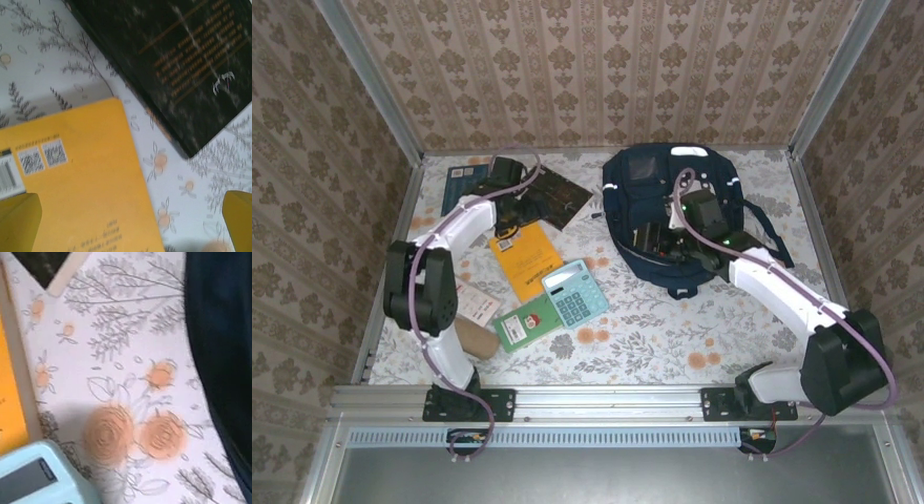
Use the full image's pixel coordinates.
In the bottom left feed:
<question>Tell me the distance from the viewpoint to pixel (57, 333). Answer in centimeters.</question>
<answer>I'd say 34.7 centimeters.</answer>
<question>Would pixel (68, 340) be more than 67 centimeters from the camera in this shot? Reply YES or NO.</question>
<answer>NO</answer>
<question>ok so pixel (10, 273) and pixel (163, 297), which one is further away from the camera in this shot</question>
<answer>Pixel (10, 273).</answer>
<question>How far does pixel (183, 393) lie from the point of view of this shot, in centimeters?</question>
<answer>The depth is 27.6 centimeters.</answer>
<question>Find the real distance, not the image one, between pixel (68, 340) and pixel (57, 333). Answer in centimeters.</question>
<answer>About 1.3 centimeters apart.</answer>
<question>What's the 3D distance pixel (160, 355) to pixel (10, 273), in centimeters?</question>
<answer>About 17.7 centimeters apart.</answer>
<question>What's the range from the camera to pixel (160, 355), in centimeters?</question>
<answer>I'd say 29.1 centimeters.</answer>
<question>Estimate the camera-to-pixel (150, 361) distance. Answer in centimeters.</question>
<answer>Roughly 29.4 centimeters from the viewpoint.</answer>
